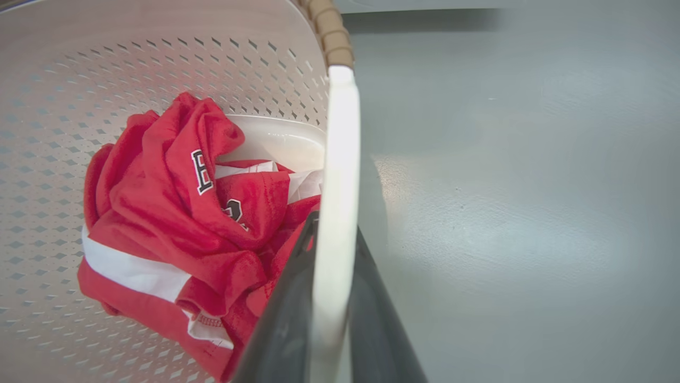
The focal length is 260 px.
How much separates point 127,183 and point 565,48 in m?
0.357

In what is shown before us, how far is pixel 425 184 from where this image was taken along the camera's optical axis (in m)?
0.232

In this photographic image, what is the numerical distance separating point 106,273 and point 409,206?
9.12 inches

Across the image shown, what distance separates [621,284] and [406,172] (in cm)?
18.6

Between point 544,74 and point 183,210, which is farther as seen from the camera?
point 544,74

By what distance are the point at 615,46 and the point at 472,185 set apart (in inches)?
6.61

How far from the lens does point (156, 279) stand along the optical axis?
165mm

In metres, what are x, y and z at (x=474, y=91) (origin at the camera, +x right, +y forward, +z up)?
(0.119, 0.231, 0.106)

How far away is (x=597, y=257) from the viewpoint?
0.637ft

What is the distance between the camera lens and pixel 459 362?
204 millimetres

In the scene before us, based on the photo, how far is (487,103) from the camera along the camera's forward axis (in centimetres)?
22.7

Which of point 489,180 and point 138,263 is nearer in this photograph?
point 138,263

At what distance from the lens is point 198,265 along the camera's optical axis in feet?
0.464

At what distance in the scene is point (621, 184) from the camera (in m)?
0.196

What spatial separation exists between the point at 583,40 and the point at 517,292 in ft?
0.728

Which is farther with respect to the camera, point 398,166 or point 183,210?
point 398,166

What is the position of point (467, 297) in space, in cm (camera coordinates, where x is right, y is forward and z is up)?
(10.4, 21.3, -7.0)

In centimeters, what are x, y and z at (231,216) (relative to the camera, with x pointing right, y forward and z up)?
(-6.9, 16.5, -0.3)

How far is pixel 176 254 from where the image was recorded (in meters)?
0.143

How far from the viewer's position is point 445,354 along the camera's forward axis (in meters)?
0.207

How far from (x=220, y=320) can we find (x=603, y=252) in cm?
27.6
